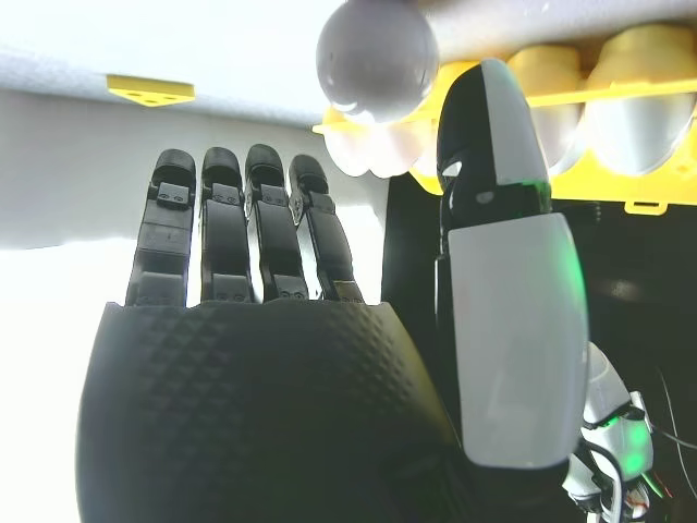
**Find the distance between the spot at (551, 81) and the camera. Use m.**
It's 0.151 metres away.

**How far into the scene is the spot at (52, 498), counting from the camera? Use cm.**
I'd say 30.1 centimetres.

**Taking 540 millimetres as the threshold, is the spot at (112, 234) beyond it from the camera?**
No

